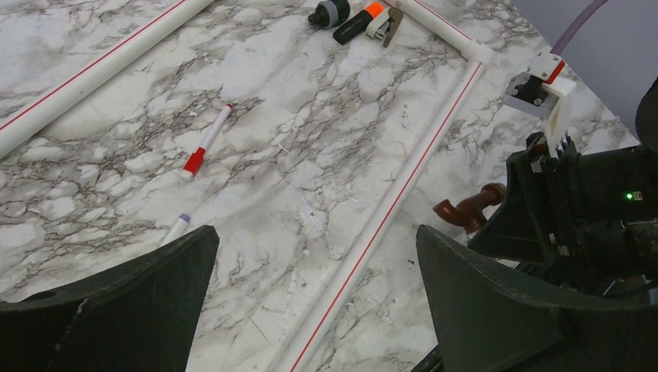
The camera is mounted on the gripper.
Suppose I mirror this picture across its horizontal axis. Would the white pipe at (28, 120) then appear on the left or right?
left
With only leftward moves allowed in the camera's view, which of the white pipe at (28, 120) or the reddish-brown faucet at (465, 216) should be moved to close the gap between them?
the reddish-brown faucet
